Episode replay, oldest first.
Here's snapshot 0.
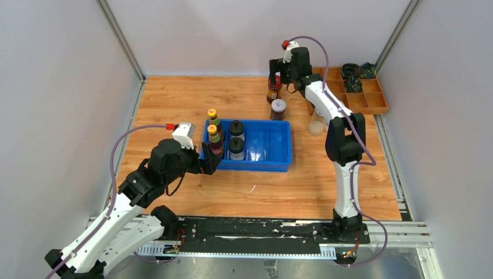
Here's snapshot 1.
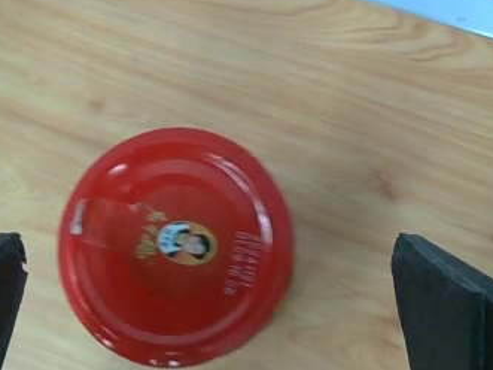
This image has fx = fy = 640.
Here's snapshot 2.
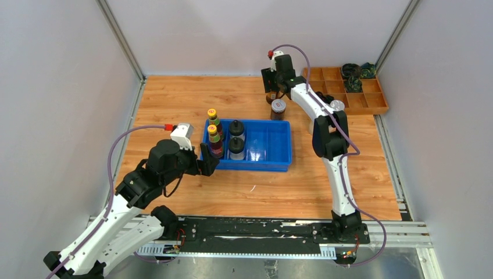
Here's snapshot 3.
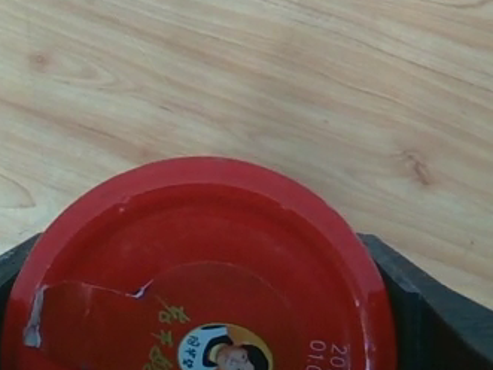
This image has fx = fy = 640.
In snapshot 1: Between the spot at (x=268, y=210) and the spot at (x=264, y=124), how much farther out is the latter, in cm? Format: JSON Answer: {"estimate_cm": 14.5}
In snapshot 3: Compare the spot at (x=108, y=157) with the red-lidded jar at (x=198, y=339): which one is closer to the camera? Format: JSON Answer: {"estimate": "red-lidded jar at (x=198, y=339)"}
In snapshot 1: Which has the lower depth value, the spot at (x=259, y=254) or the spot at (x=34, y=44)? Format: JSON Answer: {"estimate": "spot at (x=259, y=254)"}
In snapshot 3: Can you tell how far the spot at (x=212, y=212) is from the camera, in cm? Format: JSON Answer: {"estimate_cm": 10.4}
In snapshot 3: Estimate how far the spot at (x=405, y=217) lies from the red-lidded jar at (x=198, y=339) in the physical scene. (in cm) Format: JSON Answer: {"estimate_cm": 15.9}
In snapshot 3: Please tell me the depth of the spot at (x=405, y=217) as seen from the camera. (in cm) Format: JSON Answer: {"estimate_cm": 24.5}
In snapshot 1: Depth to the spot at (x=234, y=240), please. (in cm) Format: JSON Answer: {"estimate_cm": 17.2}
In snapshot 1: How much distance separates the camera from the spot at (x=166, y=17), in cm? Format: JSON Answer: {"estimate_cm": 33.3}
